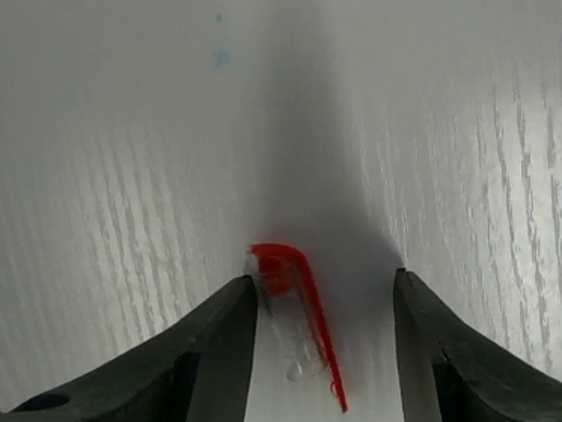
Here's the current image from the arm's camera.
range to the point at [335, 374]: 0.153 m
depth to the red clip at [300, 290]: 0.148 m
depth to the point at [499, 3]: 0.129 m
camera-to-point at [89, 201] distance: 0.146 m
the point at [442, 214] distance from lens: 0.142 m
